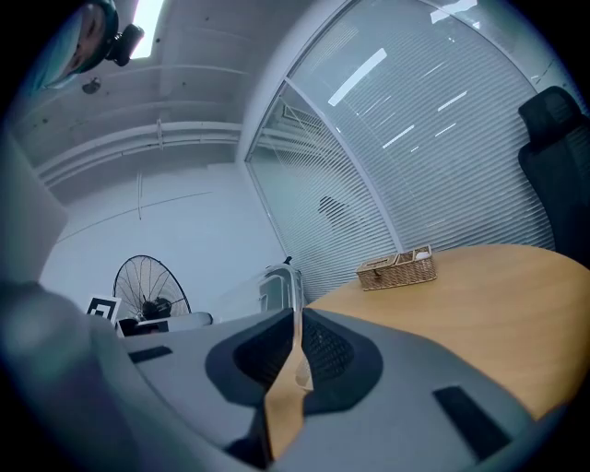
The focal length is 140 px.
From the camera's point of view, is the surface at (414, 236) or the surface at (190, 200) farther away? surface at (190, 200)
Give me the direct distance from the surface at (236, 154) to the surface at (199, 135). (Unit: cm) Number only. 59
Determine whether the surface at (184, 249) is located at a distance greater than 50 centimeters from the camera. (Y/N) Y.
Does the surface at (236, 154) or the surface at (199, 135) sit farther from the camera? surface at (236, 154)
